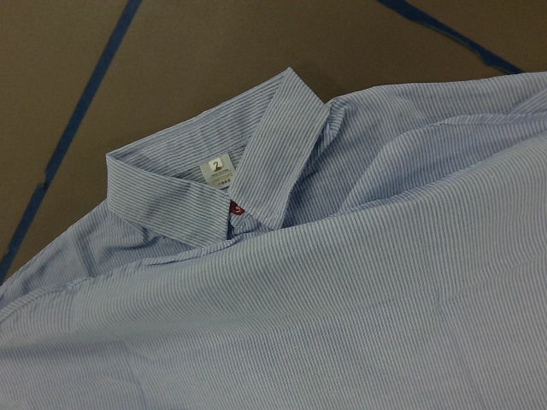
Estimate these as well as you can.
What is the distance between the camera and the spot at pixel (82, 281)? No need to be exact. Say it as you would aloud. Three hundred twenty-three millimetres
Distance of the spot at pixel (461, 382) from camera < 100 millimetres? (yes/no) No
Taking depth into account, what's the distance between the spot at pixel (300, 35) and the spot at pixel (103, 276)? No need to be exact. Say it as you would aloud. Two hundred forty-three millimetres
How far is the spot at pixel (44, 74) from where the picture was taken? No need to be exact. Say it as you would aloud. Three hundred twenty-two millimetres
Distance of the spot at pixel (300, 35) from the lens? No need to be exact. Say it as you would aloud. Two hundred ninety-nine millimetres
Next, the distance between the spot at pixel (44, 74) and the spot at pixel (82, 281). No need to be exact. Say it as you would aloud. One hundred seventy-two millimetres
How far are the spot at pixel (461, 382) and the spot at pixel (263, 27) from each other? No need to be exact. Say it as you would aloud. Three hundred two millimetres
